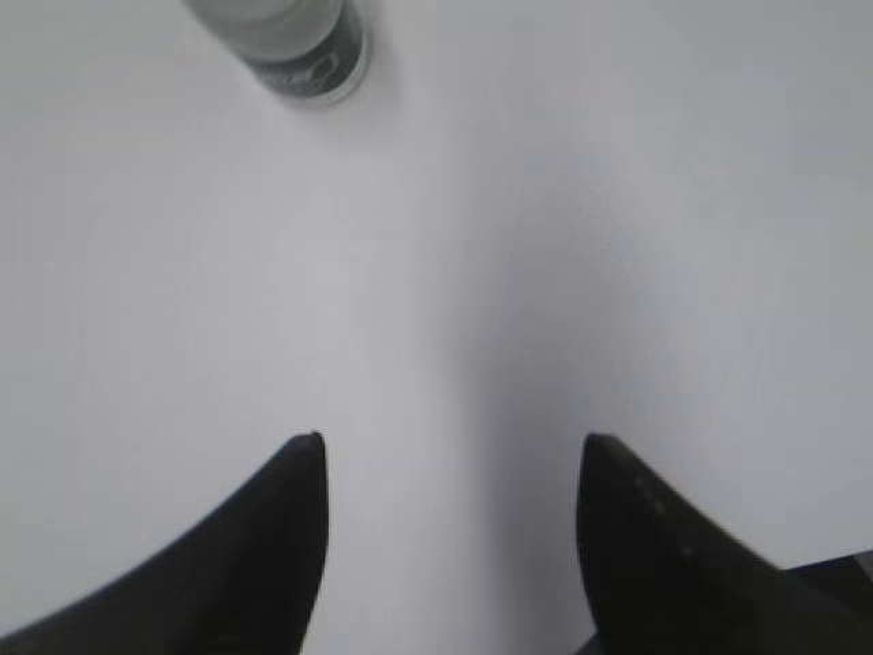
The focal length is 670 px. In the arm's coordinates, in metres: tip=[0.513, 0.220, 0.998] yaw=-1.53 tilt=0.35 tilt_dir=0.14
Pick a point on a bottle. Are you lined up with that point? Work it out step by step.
Bottle: pixel (304, 47)
Spot straight below the gripper: (459, 359)
Gap right in the image ≈ -0.061 m
Gap up in the image ≈ 0.130 m
Image right, in the arm's axes = (cos(yaw), sin(yaw)) = (cos(-1.53), sin(-1.53)) = (0.041, -0.999)
Image up, in the arm's axes = (-sin(yaw), cos(yaw)) = (0.999, 0.041)
Move = gap right × image right + gap up × image up = -0.061 × (0.041, -0.999) + 0.130 × (0.999, 0.041) = (0.127, 0.066) m
New position = tip + move = (0.513, 0.220) + (0.127, 0.066) = (0.640, 0.286) m
Length of the move = √(0.127² + 0.066²) = 0.143 m
Lined up (within 0.02 m)? 0.143 ≥ 0.02, so no
